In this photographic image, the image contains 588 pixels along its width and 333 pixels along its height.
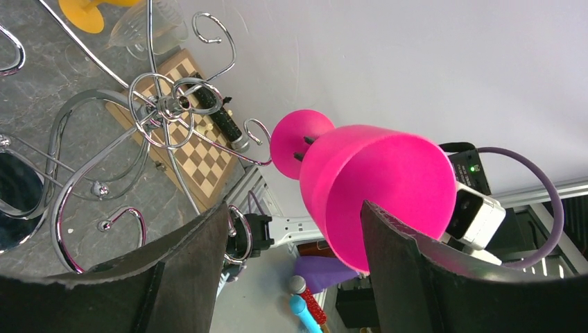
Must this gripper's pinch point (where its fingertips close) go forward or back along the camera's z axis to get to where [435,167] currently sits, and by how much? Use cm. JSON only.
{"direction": "forward", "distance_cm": 2.6}

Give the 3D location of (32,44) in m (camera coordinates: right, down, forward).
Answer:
(-0.400, -0.185, 0.447)

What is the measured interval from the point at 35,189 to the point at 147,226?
0.185 m

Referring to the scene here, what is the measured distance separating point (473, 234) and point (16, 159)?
0.532 metres

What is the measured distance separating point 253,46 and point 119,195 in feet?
1.573

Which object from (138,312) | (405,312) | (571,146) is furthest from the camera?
(571,146)

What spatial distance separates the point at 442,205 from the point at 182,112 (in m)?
0.185

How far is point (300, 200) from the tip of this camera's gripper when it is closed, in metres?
0.818

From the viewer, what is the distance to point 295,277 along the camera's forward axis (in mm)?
924

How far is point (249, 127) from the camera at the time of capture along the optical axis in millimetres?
868

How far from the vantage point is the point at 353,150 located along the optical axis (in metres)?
0.152

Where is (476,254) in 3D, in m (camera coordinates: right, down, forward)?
(0.151, 0.073, 0.252)

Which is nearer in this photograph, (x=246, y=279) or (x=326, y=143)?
(x=326, y=143)

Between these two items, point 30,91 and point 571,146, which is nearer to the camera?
point 30,91

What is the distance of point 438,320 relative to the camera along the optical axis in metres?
0.067

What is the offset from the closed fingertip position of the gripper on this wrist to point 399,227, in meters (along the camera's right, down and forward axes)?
(0.037, 0.002, -0.045)

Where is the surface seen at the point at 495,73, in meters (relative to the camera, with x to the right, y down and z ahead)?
(0.441, -0.211, 0.669)

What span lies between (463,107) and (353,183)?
2.122 ft

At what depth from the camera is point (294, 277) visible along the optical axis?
3.048 feet

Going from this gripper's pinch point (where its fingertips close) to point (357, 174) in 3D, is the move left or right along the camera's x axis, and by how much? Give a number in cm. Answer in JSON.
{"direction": "right", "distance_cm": 4.2}

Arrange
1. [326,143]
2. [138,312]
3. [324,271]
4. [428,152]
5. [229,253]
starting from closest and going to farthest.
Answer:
[138,312]
[428,152]
[326,143]
[229,253]
[324,271]

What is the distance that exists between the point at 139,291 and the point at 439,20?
0.756m

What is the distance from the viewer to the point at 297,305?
87.7 centimetres

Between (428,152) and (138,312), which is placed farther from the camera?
(428,152)

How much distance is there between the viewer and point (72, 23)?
512mm

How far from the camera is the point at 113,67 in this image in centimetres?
56.3

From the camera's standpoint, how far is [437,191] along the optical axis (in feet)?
0.592
